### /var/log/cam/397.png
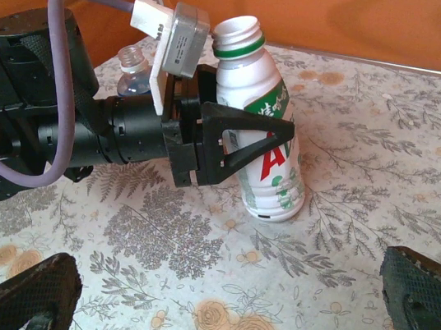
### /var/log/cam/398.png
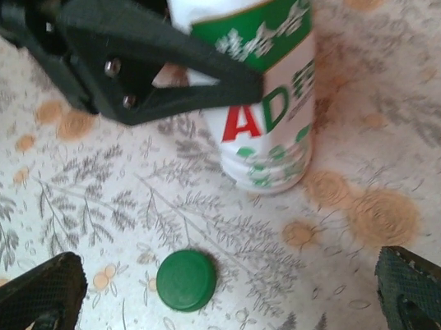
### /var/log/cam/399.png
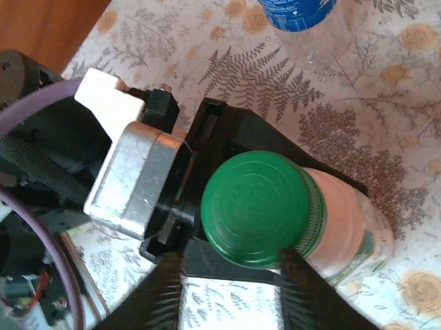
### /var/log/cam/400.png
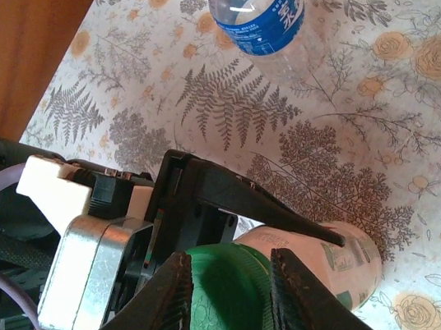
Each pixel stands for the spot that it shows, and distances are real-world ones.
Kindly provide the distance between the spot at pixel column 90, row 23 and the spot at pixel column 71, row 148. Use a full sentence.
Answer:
Measured in 3D, the distance from the spot at pixel column 90, row 23 to the spot at pixel column 71, row 148 is 20.9 centimetres.
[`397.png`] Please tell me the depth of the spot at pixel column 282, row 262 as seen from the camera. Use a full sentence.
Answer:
Relative to the camera, the spot at pixel column 282, row 262 sits at a depth of 31.1 centimetres.
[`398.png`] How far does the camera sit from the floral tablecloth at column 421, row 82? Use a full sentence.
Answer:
The estimated depth of the floral tablecloth at column 421, row 82 from the camera is 25.0 centimetres.
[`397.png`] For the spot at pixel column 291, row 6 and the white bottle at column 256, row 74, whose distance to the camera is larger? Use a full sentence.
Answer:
From the camera's viewpoint, the farther of the spot at pixel column 291, row 6 and the white bottle at column 256, row 74 is the spot at pixel column 291, row 6.
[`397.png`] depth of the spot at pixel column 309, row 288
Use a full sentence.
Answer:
The spot at pixel column 309, row 288 has a depth from the camera of 28.7 centimetres.
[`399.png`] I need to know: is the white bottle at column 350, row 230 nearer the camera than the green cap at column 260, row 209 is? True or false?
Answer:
False
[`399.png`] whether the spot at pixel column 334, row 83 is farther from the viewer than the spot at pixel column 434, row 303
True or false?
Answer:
True
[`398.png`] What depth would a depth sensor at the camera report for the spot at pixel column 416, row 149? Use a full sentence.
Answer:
The range from the camera to the spot at pixel column 416, row 149 is 22.7 centimetres.
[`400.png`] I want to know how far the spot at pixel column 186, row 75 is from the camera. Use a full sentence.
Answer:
Seen from the camera, the spot at pixel column 186, row 75 lies at a depth of 39.3 centimetres.
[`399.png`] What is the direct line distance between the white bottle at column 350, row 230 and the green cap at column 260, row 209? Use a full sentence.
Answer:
As the crow flies, the white bottle at column 350, row 230 to the green cap at column 260, row 209 is 4.7 centimetres.
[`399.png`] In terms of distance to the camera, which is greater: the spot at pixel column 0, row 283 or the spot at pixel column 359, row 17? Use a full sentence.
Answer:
Depth comparison of the spot at pixel column 0, row 283 and the spot at pixel column 359, row 17: the farther is the spot at pixel column 0, row 283.
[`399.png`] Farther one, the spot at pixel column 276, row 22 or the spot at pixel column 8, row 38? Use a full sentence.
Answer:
Comparing how far the spot at pixel column 276, row 22 and the spot at pixel column 8, row 38 are from the camera, the farther is the spot at pixel column 8, row 38.
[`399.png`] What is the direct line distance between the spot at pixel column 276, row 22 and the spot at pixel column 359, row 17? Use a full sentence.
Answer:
The spot at pixel column 359, row 17 lies at a distance from the spot at pixel column 276, row 22 of about 11.3 centimetres.
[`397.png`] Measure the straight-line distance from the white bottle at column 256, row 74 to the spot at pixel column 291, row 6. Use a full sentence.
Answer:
The 3D distance between the white bottle at column 256, row 74 and the spot at pixel column 291, row 6 comes to 44.4 centimetres.
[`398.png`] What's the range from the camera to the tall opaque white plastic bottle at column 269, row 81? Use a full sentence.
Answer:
The estimated depth of the tall opaque white plastic bottle at column 269, row 81 from the camera is 13.5 centimetres.
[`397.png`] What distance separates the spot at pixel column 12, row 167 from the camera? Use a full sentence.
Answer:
Looking through the camera, the spot at pixel column 12, row 167 is about 24.1 centimetres away.
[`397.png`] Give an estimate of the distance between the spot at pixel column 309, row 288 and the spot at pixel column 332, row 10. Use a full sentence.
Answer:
The Euclidean distance from the spot at pixel column 309, row 288 to the spot at pixel column 332, row 10 measures 47.5 centimetres.
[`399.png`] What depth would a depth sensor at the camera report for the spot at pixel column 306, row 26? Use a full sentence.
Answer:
From where the picture was taken, the spot at pixel column 306, row 26 is about 25.9 centimetres away.
